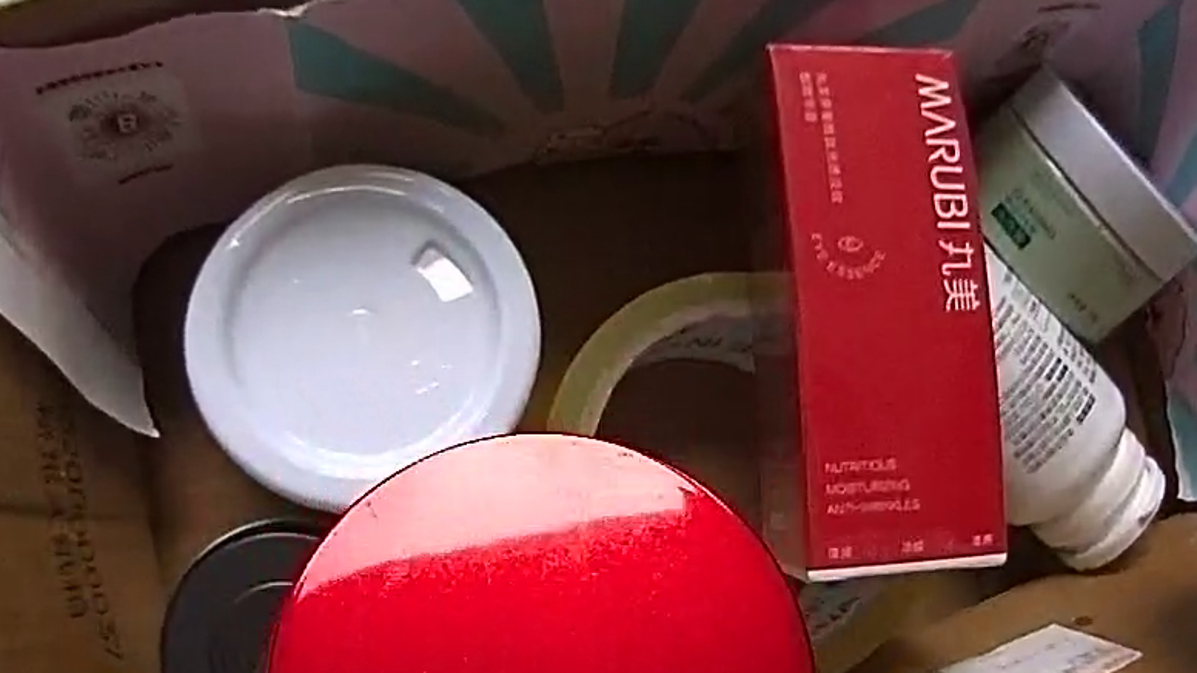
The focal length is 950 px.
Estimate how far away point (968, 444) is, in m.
0.17
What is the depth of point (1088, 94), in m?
0.26
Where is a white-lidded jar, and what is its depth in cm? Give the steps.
Location: (365, 328)
Endpoints: (193, 401), (518, 252)
Size in the image = √((518 - 193)² + (401 - 252)²) = 358 px
True size ≈ 6.9 cm
Depth = focal length · true size / size in the image = 950 · 6.9 / 358 = 18.3 cm
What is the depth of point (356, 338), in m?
0.18
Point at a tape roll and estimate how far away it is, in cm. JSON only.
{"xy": [666, 342], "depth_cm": 21.6}
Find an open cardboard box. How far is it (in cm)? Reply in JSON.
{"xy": [50, 544], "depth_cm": 15.2}
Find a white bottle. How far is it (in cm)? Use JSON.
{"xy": [1066, 421], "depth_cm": 20.9}
